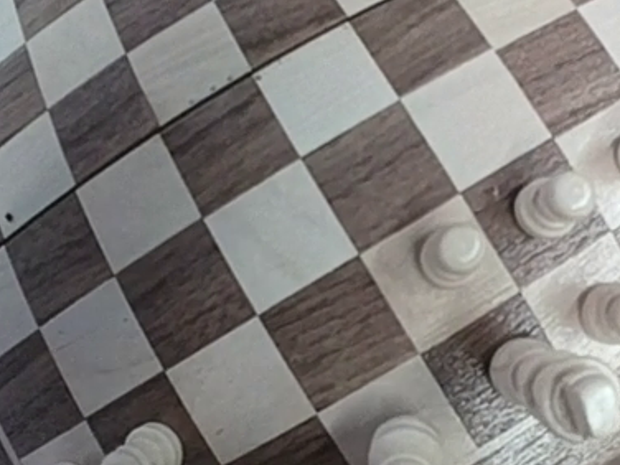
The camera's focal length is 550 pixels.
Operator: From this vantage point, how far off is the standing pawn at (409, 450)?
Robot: Around 4.5 inches.
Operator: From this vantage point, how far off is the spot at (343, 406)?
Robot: Around 5.4 inches.
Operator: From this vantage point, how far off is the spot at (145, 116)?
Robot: Around 6.1 inches.
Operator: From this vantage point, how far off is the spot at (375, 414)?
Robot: Around 5.3 inches.
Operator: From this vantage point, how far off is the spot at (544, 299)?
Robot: Around 5.2 inches.
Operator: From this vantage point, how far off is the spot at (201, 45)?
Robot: Around 6.1 inches.
